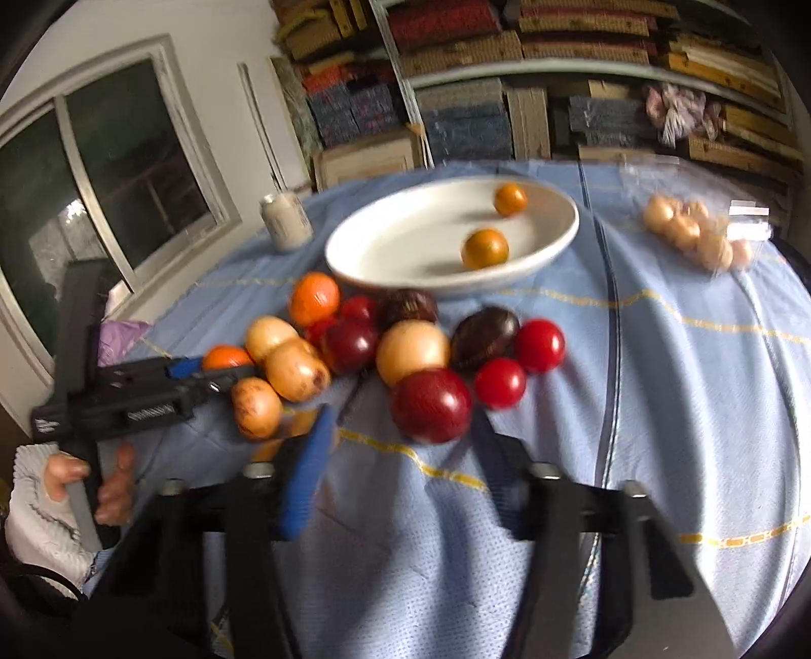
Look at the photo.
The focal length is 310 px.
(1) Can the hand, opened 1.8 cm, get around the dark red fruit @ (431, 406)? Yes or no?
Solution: no
